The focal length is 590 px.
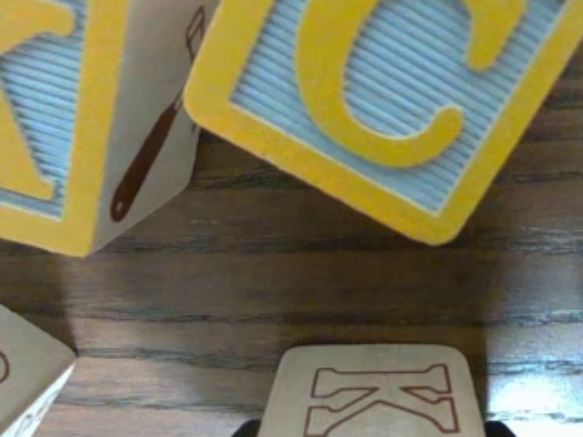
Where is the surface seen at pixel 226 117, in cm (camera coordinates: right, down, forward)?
(-0.6, -0.9, 5.7)

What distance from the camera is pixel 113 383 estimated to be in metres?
0.106

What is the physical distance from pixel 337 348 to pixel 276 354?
0.036 ft

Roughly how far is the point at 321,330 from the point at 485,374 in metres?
0.028

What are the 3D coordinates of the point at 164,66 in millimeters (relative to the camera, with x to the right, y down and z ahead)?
(-14, -17, 68)

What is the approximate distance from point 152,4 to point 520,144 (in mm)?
52

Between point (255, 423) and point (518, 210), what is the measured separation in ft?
0.170

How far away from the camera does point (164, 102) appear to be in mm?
71

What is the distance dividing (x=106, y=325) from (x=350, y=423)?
0.157 feet

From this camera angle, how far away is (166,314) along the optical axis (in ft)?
0.329

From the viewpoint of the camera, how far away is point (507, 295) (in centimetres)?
8.9

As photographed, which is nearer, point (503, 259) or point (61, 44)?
point (61, 44)

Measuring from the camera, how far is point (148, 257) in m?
0.098

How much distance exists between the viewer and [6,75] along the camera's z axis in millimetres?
60

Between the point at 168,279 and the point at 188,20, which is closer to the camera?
the point at 188,20

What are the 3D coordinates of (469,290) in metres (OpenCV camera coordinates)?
(0.028, 0.011, 0.089)

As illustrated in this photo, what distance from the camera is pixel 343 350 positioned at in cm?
9.4

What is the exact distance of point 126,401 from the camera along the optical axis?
107 mm

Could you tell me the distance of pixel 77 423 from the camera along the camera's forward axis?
11.0cm

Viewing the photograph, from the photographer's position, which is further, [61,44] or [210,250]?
[210,250]
